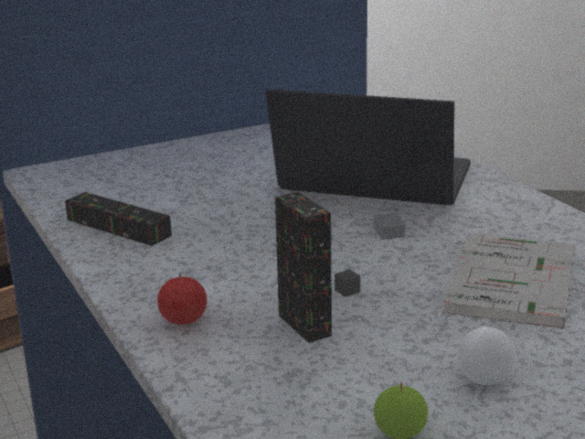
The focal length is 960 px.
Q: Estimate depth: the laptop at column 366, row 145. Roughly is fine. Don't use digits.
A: one hundred sixty-six centimetres
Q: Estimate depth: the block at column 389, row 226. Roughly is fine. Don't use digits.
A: one hundred fifty-five centimetres
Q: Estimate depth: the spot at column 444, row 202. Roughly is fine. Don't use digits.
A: one hundred sixty-eight centimetres
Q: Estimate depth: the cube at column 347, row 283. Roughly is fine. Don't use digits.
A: one hundred thirty-seven centimetres
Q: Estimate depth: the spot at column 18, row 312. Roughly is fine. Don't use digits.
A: two hundred three centimetres
